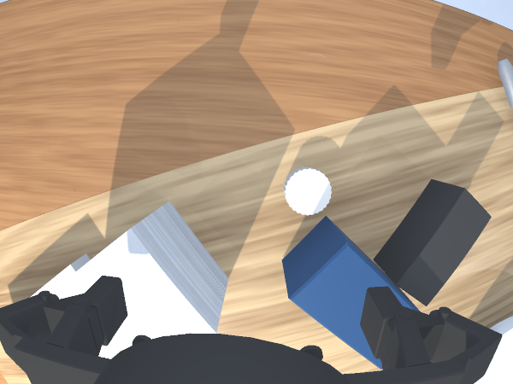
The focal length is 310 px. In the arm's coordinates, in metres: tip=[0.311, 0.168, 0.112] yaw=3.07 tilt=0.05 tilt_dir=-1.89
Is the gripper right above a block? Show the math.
Block: pixel (335, 283)
Where the gripper would land: (248, 244)
Error right in the image ≈ 0.041 m
Error up in the image ≈ -0.001 m
Image right, in the arm's axes = (cos(yaw), sin(yaw)) = (cos(3.07), sin(3.07)) = (-0.997, 0.072)
Image up, in the arm's axes = (-sin(yaw), cos(yaw)) = (-0.072, -0.997)
Move = error right * image right + error up * image up = 0.041 * (-0.997, 0.072) + (-0.001) * (-0.072, -0.997) = (-0.041, 0.004) m
New position = tip + move = (0.311, 0.168) + (-0.041, 0.004) = (0.270, 0.172) m
Length of the move = sqrt((-0.041)^2 + 0.004^2) = 0.041 m
Lined up (within 0.02 m)? 0.041 >= 0.02, so no
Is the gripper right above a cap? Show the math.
Cap: pixel (307, 190)
Where the gripper would land: (248, 244)
Error right in the image ≈ 0.032 m
Error up in the image ≈ 0.034 m
Image right, in the arm's axes = (cos(yaw), sin(yaw)) = (cos(3.07), sin(3.07)) = (-0.997, 0.072)
Image up, in the arm's axes = (-sin(yaw), cos(yaw)) = (-0.072, -0.997)
Move = error right * image right + error up * image up = 0.032 * (-0.997, 0.072) + 0.034 * (-0.072, -0.997) = (-0.034, -0.032) m
New position = tip + move = (0.311, 0.168) + (-0.034, -0.032) = (0.277, 0.136) m
Length of the move = sqrt((-0.034)^2 + (-0.032)^2) = 0.047 m
Lined up (within 0.02 m)? 0.047 >= 0.02, so no
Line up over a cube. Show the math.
Cube: pixel (157, 280)
Where the gripper would land: (248, 244)
Error right in the image ≈ -0.036 m
Error up in the image ≈ 0.002 m
Image right, in the arm's axes = (cos(yaw), sin(yaw)) = (cos(3.07), sin(3.07)) = (-0.997, 0.072)
Image up, in the arm's axes = (-sin(yaw), cos(yaw)) = (-0.072, -0.997)
Move = error right * image right + error up * image up = -0.036 * (-0.997, 0.072) + 0.002 * (-0.072, -0.997) = (0.036, -0.005) m
New position = tip + move = (0.311, 0.168) + (0.036, -0.005) = (0.347, 0.163) m
Length of the move = sqrt(0.036^2 + (-0.005)^2) = 0.036 m
Already lined up (within 0.02 m)? 0.036 >= 0.02, so no
